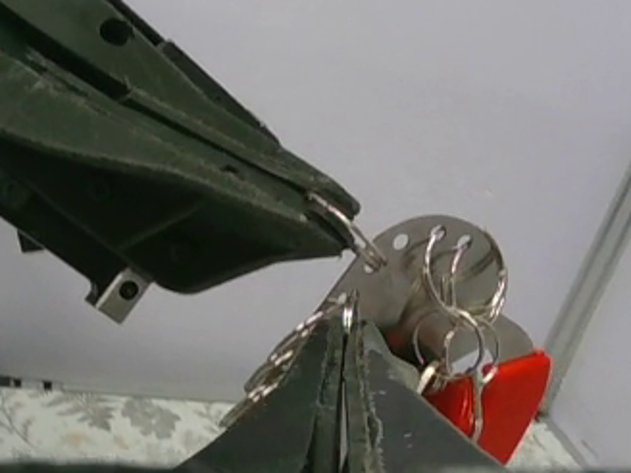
The range from the camera to point x=616, y=175 is 921 millimeters.
Weighing point x=62, y=183 against point x=553, y=47 for camera distance, the nearer is point x=62, y=183.
Of point x=576, y=331 and point x=339, y=29, the one nearer the lens is point x=339, y=29.
Of point x=176, y=316 and point x=312, y=372, the one with the larger depth is point x=176, y=316.
Measured in 3D, the distance from point x=616, y=175 to point x=176, y=316 is 560 millimeters.
